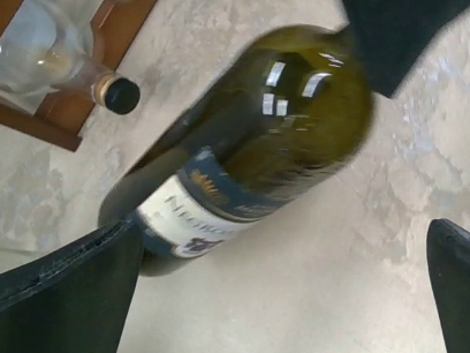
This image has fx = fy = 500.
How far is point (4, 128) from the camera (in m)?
0.479
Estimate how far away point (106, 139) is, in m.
0.444
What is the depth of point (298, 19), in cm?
42.4
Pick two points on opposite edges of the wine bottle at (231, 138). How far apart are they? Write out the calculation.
Actual size ≈ 6.6 cm
Edge pixels: (196, 103), (292, 199)
Apparent size = √((292 - 196)² + (199 - 103)²) = 136 px
